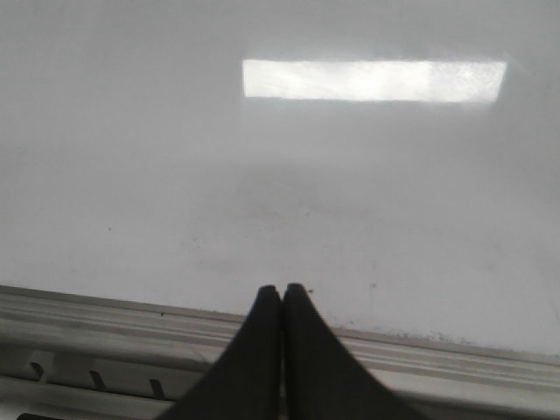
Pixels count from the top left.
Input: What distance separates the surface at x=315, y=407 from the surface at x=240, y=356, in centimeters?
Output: 2.0 centimeters
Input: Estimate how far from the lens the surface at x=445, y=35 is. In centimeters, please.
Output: 21.1 centimeters
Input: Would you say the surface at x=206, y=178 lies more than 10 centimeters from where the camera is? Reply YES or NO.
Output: YES
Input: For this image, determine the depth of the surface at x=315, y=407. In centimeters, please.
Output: 6.9 centimeters
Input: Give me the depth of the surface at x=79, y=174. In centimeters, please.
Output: 20.0 centimeters
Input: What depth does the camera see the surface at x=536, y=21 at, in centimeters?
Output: 21.4 centimeters
